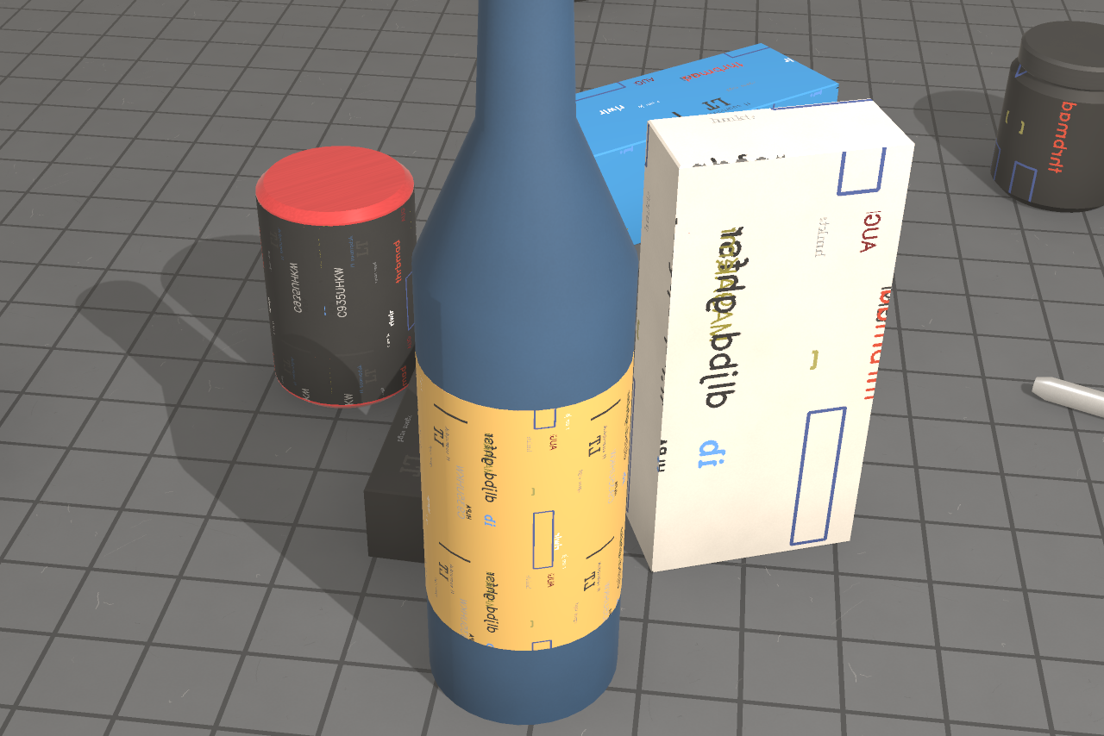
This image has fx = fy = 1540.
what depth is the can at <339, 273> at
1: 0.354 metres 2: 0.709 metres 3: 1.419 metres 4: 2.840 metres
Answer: 2: 0.709 metres
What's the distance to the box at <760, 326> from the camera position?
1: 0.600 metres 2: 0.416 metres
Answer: 1: 0.600 metres
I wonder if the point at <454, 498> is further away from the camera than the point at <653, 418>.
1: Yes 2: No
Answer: 2: No
